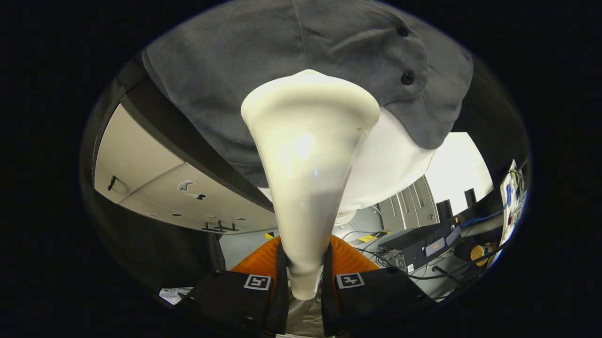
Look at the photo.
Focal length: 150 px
<question>Find the distance between the surface at column 392, row 187 and the surface at column 236, row 255.
Options: 626 centimeters | 294 centimeters | 1336 centimeters | 138 centimeters</question>
<answer>138 centimeters</answer>
<question>So how much further back is the surface at column 236, row 255 than the surface at column 387, row 177, then?
Options: 85 centimeters | 44 centimeters</question>
<answer>85 centimeters</answer>
<question>I want to know how far the surface at column 189, row 110 is from the camera.
Options: 4 centimeters | 9 centimeters | 2 centimeters | 18 centimeters</question>
<answer>9 centimeters</answer>
<question>depth from camera for the surface at column 382, row 151
Options: 19 centimeters | 13 centimeters | 43 centimeters | 29 centimeters</question>
<answer>19 centimeters</answer>
<question>What depth does the camera see the surface at column 392, row 187 at?
Options: 26 centimeters | 55 centimeters</question>
<answer>26 centimeters</answer>
<question>Report the depth value at the surface at column 253, row 234.
Options: 25 centimeters | 114 centimeters | 54 centimeters</question>
<answer>114 centimeters</answer>
